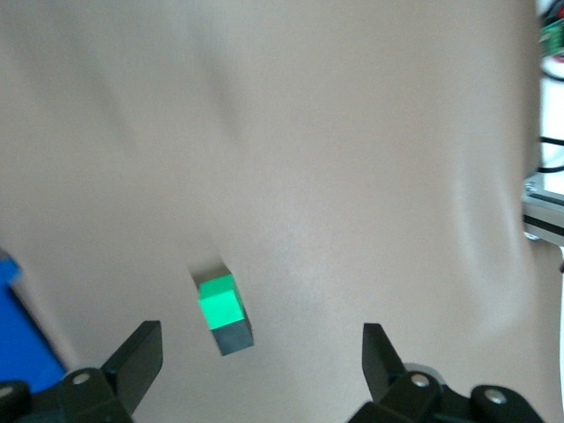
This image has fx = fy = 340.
Q1. what's the real distance the black cube at (x=233, y=336) to pixel (x=334, y=80)
No need to be exact.
A1. ~11 inches

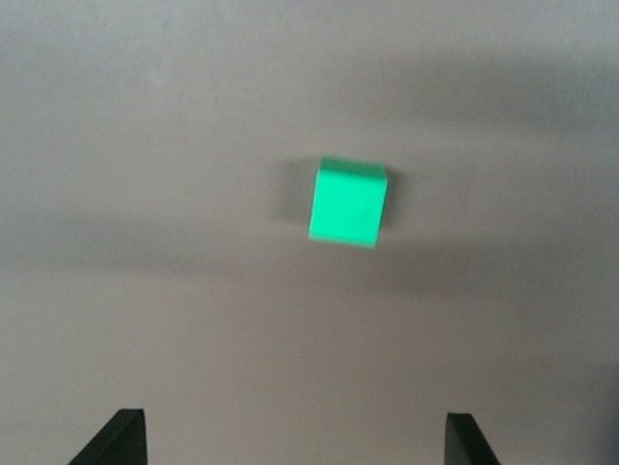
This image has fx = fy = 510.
Q2. what's the real distance the green cube at (x=347, y=202) to pixel (x=387, y=46)
No need to be exact.
A2. ~3 inches

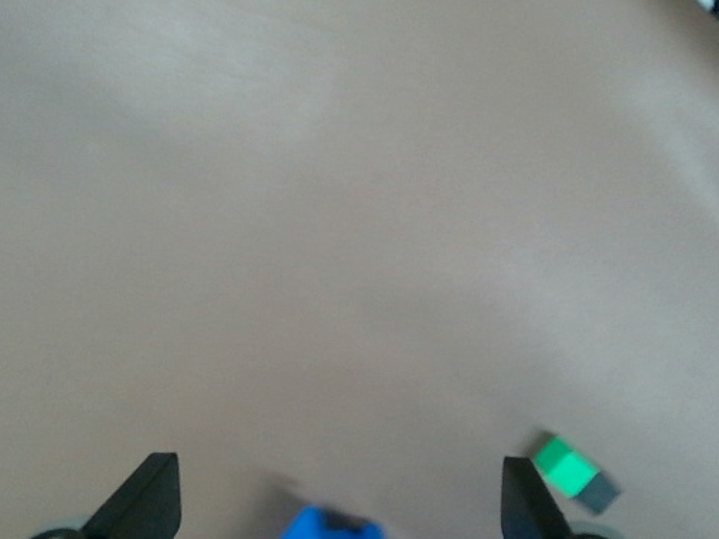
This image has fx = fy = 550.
Q3. what's the real distance pixel (x=106, y=41) to the green cube at (x=566, y=470)
No need to be exact.
A3. ~22 inches

